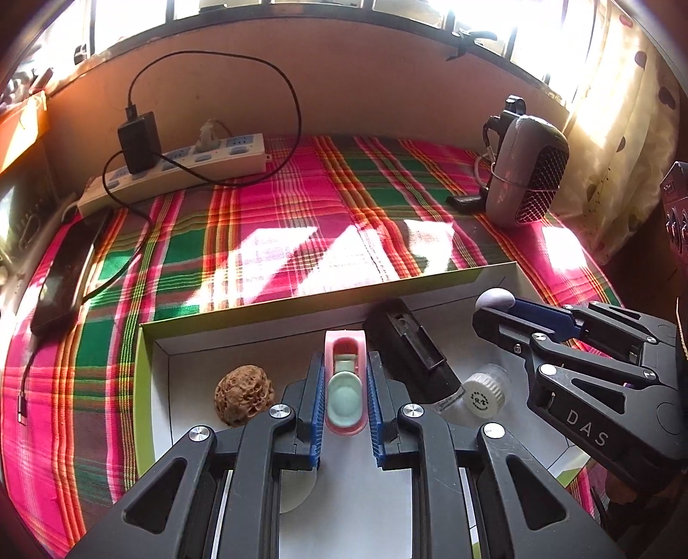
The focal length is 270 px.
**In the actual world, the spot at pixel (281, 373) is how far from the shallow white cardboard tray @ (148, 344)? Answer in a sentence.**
The segment joining the spot at pixel (281, 373) and the shallow white cardboard tray @ (148, 344) has a length of 74 millimeters.

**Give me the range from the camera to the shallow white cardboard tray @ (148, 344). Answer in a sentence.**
The depth of the shallow white cardboard tray @ (148, 344) is 106 millimeters.

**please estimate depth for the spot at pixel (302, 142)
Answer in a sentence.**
The camera is separated from the spot at pixel (302, 142) by 328 millimeters.

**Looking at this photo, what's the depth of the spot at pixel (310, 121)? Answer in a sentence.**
The distance between the lens and the spot at pixel (310, 121) is 336 millimeters.

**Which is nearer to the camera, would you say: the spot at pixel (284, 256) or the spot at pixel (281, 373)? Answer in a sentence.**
Weighing the spot at pixel (284, 256) against the spot at pixel (281, 373) for camera distance, the nearer is the spot at pixel (281, 373).

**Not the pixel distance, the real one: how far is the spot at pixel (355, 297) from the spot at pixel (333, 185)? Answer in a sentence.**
In the real scene, the spot at pixel (355, 297) and the spot at pixel (333, 185) are separated by 167 millimeters, point to point.

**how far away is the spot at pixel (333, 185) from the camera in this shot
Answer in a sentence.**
Measured from the camera, the spot at pixel (333, 185) is 258 millimeters away.

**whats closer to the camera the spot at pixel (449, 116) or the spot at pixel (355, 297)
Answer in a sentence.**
Weighing the spot at pixel (449, 116) against the spot at pixel (355, 297) for camera distance, the nearer is the spot at pixel (355, 297).

